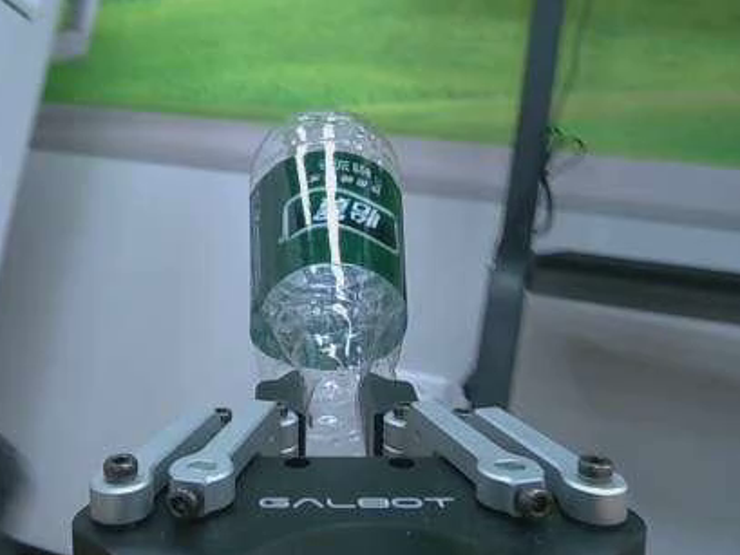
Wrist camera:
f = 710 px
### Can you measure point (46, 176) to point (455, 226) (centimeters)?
It comes to 68.8 cm.

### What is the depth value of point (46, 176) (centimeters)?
The depth is 115.0 cm.

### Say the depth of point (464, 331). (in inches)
About 39.9 in from the camera.

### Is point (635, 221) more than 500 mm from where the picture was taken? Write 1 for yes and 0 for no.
1

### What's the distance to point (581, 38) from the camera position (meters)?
The camera is 1.034 m from point (581, 38).

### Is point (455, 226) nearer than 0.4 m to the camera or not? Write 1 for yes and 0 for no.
0

